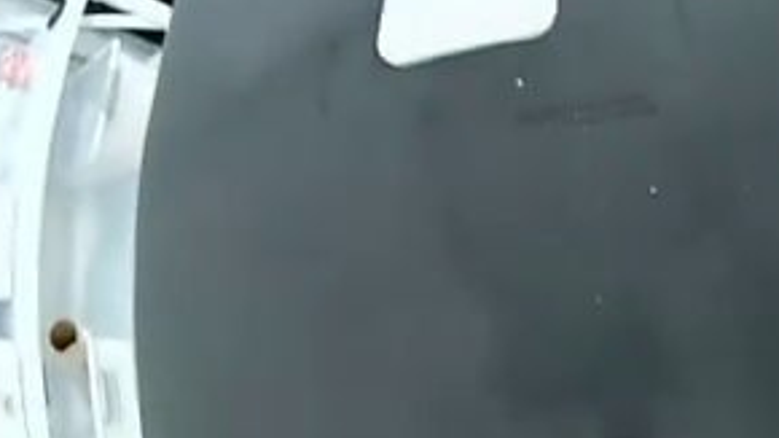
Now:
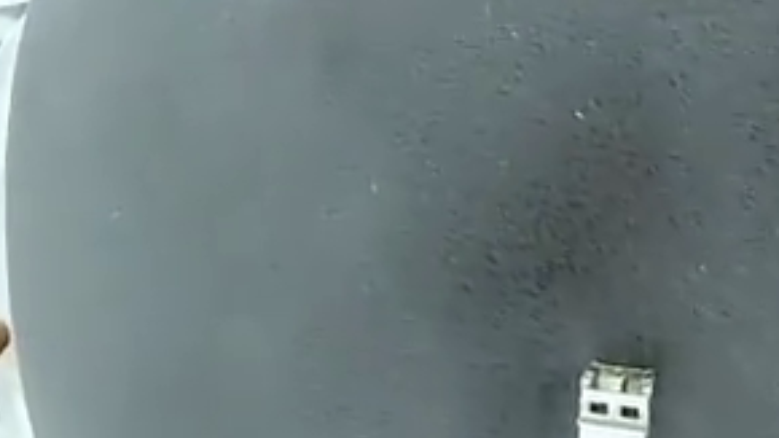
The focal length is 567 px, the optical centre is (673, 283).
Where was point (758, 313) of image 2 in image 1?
[707, 430]
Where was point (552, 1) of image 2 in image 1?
[589, 215]
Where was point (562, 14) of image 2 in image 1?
[596, 226]
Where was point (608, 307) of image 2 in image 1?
[614, 418]
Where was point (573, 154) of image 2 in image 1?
[598, 321]
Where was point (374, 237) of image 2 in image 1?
[467, 356]
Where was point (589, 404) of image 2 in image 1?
out of view
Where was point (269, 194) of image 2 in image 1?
[392, 314]
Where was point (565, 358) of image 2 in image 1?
out of view
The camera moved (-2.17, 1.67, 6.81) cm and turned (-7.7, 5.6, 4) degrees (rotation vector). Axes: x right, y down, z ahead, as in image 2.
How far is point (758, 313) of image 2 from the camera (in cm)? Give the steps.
In image 1: (707, 430)
Lens distortion: small
Corrected for the turn = (707, 430) rotated by (7.7, -5.6, -4) degrees = (659, 350)
Shift in x = 659 - 758 = -99 px
Pixels from centre = 659 - 673 = -14 px
Depth = (focal length × move right - pixels from centre × move ahead) / shift = (567 × (-2.17) - (-14) × 6.81) / (-99) = (-1230.39 - (-95.34)) / (-99) = -1135.05 / (-99) = 11.5 cm
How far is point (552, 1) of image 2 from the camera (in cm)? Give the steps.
In image 1: (589, 215)
Lens distortion: too large to triangulate
Depth by eye ≈ 11.1 cm
